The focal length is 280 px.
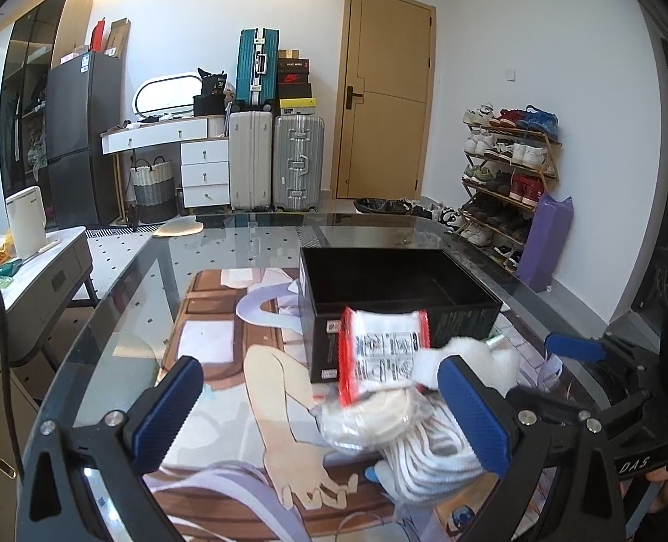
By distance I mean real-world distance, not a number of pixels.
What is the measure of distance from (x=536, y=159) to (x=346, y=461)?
5.321 feet

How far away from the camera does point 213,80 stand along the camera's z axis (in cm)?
143.1

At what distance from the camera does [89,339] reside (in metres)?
0.216

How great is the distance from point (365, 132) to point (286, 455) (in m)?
2.539

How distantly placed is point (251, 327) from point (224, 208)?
72.15 inches

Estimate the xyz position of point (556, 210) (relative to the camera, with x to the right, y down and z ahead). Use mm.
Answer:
(1132, -309, 1068)

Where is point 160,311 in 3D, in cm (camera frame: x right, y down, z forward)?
(-20.3, 4.7, 28.3)

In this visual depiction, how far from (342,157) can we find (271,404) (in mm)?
2432

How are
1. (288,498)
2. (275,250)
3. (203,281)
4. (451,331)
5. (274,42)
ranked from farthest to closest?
1. (274,42)
2. (275,250)
3. (203,281)
4. (451,331)
5. (288,498)

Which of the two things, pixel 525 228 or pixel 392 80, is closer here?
pixel 525 228

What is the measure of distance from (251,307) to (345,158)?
231.6 centimetres

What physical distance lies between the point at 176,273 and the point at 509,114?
1.851m

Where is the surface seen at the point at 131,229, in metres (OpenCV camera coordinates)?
(-1.465, -0.315, 1.639)

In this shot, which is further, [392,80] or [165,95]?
[392,80]

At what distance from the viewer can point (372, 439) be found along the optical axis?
0.416 ft

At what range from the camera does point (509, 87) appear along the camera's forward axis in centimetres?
135.7

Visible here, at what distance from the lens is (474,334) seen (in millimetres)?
241

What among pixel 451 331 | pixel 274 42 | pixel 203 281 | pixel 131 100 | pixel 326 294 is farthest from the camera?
pixel 131 100

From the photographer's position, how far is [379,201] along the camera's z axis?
57.94 inches

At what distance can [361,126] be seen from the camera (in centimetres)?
224.2

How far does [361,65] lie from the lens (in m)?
1.944

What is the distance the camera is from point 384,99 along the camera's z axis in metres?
2.152

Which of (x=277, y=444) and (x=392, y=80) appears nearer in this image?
(x=277, y=444)
